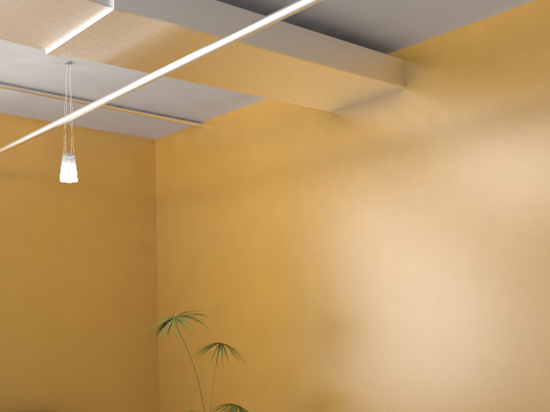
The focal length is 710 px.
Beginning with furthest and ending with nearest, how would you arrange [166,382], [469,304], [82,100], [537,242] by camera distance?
[166,382] > [82,100] > [469,304] > [537,242]

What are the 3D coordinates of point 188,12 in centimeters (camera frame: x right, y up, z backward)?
(-65, 145, -534)

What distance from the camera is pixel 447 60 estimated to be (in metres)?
6.86

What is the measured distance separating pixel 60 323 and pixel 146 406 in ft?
5.74

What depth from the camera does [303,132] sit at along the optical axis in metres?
8.15

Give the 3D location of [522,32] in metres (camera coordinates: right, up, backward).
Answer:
(2.13, 1.50, -6.34)

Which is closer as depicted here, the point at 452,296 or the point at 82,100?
the point at 452,296

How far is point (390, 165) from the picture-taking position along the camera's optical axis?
23.7 ft

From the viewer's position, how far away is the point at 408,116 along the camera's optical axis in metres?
7.12

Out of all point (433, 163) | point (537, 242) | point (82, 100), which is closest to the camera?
point (537, 242)

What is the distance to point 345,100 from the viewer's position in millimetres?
7491

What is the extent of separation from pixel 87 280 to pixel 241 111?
302 centimetres

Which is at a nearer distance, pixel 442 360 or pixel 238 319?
pixel 442 360

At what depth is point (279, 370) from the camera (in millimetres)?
8114

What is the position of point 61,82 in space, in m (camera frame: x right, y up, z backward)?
(-2.35, 1.36, -7.74)

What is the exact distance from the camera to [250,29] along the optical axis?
475 centimetres

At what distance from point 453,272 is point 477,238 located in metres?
0.39

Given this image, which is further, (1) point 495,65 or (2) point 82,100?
(2) point 82,100

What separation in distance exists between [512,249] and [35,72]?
16.5 ft

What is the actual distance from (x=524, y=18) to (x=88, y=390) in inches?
263

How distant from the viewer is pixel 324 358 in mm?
7633

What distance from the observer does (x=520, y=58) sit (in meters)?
6.33

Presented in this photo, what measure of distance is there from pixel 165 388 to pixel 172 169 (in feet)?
10.1
